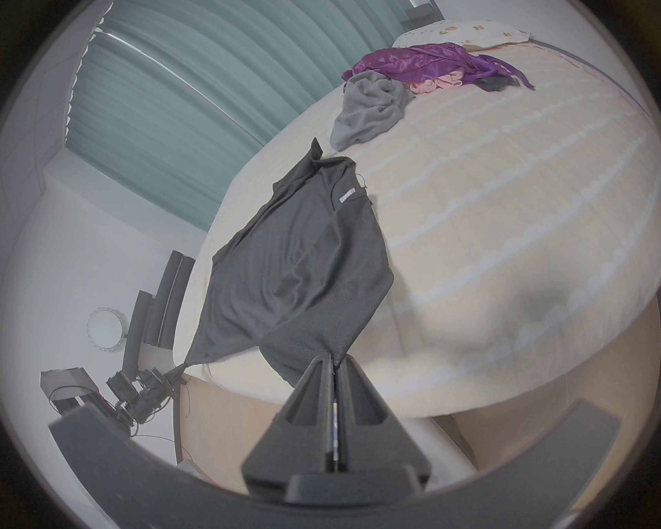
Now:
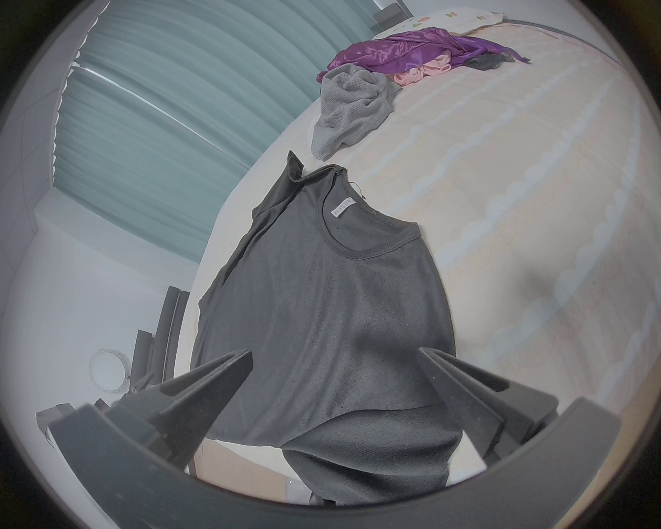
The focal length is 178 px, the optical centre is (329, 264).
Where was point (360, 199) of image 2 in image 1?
[362, 189]
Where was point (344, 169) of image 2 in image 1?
[354, 163]
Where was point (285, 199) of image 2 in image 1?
[304, 176]
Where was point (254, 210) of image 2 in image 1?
[275, 183]
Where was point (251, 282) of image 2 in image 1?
[267, 244]
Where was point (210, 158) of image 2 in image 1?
[227, 130]
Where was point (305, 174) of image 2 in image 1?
[323, 158]
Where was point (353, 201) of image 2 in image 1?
[356, 191]
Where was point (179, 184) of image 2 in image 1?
[194, 151]
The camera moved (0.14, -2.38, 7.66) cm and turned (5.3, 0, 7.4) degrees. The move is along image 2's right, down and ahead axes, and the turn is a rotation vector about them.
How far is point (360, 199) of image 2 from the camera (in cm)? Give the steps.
Same point in image 1: (362, 189)
Lens distortion: small
With the camera's turn undone = (362, 189) rotated by (-5.3, 0, -7.4) degrees = (352, 204)
Disparity in x = 352 − 360 = -8 px, too small to triangulate
Depth ≈ 21.2 cm
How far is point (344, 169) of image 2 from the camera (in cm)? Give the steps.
Same point in image 1: (354, 163)
Lens distortion: too large to triangulate
Depth ≈ 26.0 cm
